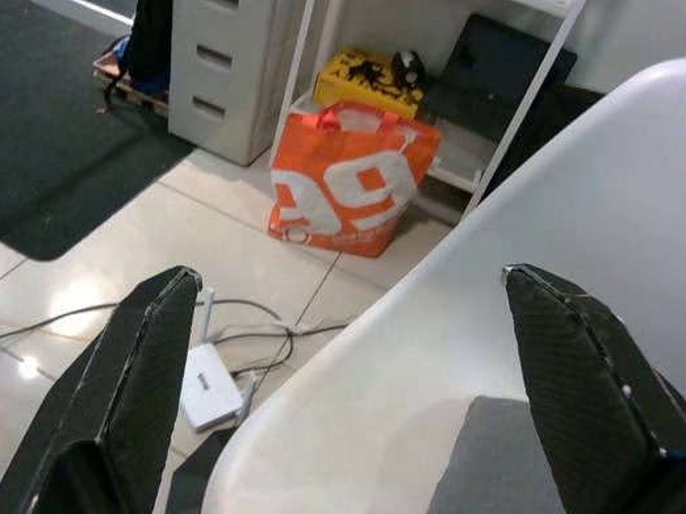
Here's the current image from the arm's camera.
the orange shopping bag at 352,163 - width (centimeters) = 29.5
